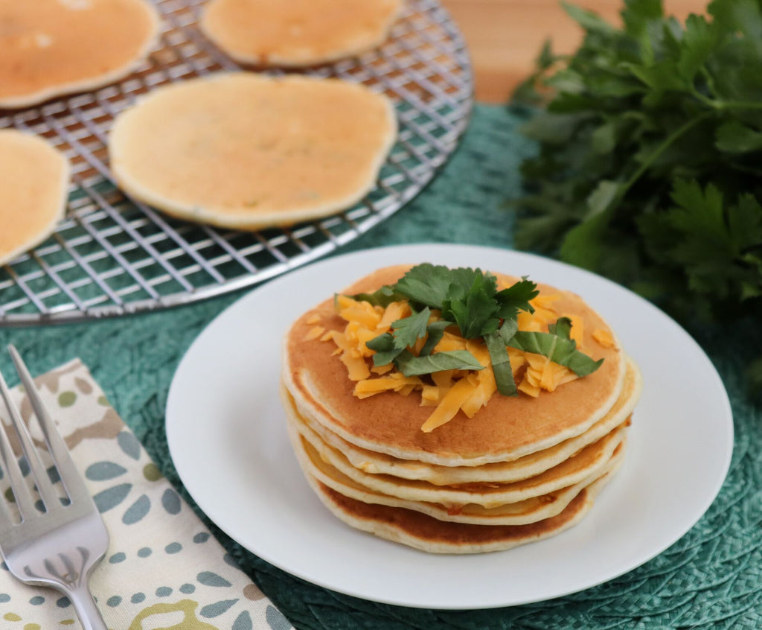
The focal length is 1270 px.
The parsley sprig at pixel (x=472, y=320) and the grated cheese pile at pixel (x=443, y=381): distance, in millimeters? Number only.
22
What's the depth of the golden brown pancake at pixel (x=482, y=471) in this frame, in millimeters? Number only.
393
Check: the top pancake at pixel (x=459, y=434) nearer than 230 millimeters to camera? (yes/no)
no
I'd like the distance from the camera to point (x=188, y=451). Report lengths in millimeters. Number only.
426
